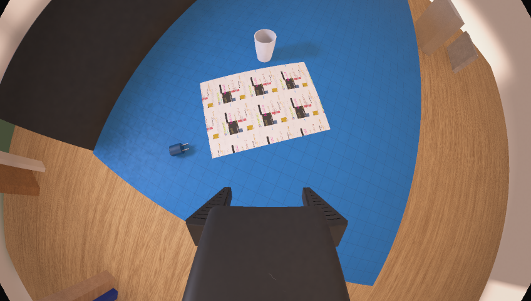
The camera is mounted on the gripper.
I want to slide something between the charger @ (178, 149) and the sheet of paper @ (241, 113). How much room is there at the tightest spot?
4.9cm
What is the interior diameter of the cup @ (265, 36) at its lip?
5.1cm
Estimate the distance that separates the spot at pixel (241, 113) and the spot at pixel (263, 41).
20.9cm
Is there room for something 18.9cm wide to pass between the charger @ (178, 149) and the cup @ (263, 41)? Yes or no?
Yes
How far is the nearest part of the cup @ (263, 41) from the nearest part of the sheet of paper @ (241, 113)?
1.9cm
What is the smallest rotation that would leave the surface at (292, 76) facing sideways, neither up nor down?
90 degrees
